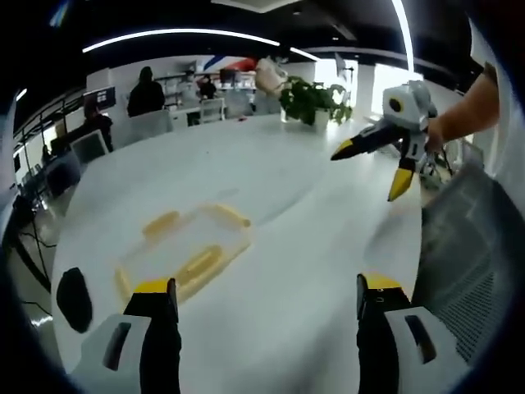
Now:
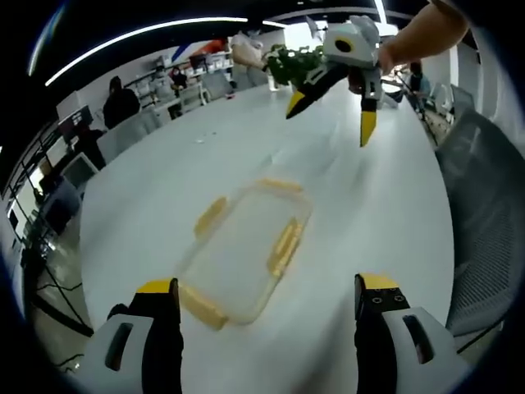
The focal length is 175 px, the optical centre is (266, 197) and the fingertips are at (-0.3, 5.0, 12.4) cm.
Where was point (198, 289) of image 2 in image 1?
[130, 280]
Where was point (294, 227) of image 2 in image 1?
[216, 254]
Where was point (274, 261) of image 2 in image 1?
[186, 277]
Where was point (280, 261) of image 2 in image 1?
[192, 279]
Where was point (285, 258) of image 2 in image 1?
[199, 277]
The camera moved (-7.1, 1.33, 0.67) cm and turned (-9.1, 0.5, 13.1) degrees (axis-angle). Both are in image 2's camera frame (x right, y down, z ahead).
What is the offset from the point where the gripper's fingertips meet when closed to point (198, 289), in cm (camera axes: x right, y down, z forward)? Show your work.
Same point in image 1: (130, 280)
Lens distortion: too large to triangulate
Depth by eye ≈ 16.1 cm
Right of the camera ≈ -7.5 cm
Down from the camera ≈ 10.0 cm
From the fingertips = (right, down, depth) − fingertips = (-7.5, 10.0, 16.1) − (-0.3, 5.0, 12.4) = (-7.2, 5.0, 3.7) cm
Would the fingertips close on that exact spot? no
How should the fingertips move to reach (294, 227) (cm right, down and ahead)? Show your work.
Same point in image 1: (216, 254)
Lens distortion: small
Without the rotation = (216, 254) rotated by (9.1, -0.5, -13.1) degrees = (227, 234)
Parallax in x = 227 − 294 = -67 px
Pixels from centre = 227 − 266 = -39 px
Depth = (focal length × move right − pixels from centre × move ahead) ÷ parallax = (175 × (-7.1) − (-39) × 0.67) ÷ (-67) = (-1242.5 − (-26.13)) ÷ (-67) = -1216.37 ÷ (-67) = 18.2 cm
Right of the camera = (x − centre x) × depth ÷ focal length = (294 − 266) × 18.2 ÷ 175 = 2.9 cm
Down from the camera = (y − centre y) × depth ÷ focal length = (227 − 197) × 18.2 ÷ 175 = 3.1 cm
From the fingertips = (right, down, depth) − fingertips = (2.9, 3.1, 18.2) − (-0.3, 5.0, 12.4) = (3.2, -1.9, 5.8) cm
Would the fingertips close on that exact spot? no
